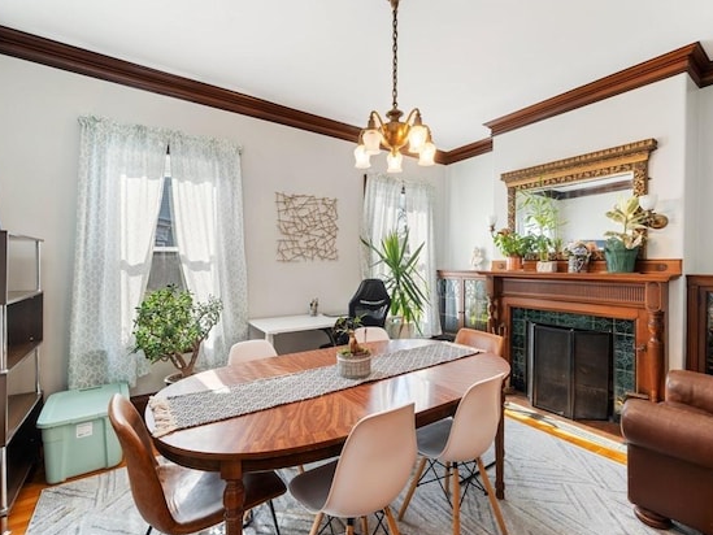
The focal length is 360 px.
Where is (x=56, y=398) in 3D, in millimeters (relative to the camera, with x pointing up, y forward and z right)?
(-882, 2431, -2030)

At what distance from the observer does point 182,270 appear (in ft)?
10.1

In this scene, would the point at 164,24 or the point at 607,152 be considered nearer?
the point at 164,24

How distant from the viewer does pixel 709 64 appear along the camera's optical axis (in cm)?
276

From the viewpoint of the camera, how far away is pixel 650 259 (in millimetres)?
2847

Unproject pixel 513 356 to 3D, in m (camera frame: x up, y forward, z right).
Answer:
(-0.93, 3.76, 1.65)

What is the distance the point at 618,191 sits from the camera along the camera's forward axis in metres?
3.08

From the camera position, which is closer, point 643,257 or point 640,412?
point 640,412

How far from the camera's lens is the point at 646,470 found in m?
1.83

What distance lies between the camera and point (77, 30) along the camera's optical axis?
94.7 inches

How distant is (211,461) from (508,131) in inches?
160

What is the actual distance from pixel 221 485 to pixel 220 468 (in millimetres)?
444

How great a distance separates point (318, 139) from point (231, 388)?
2964mm

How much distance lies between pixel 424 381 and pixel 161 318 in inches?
75.1

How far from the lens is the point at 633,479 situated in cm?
188

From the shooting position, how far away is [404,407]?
4.13 feet

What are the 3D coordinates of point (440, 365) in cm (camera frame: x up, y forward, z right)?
(-57, 210, 49)

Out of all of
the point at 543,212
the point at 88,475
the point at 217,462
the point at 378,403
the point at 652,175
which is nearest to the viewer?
the point at 217,462

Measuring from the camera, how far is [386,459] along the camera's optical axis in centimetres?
127

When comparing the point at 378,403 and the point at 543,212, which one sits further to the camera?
the point at 543,212

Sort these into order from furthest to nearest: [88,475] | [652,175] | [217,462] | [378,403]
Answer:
1. [652,175]
2. [88,475]
3. [378,403]
4. [217,462]

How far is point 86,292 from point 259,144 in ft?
6.33

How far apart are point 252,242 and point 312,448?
8.49 ft
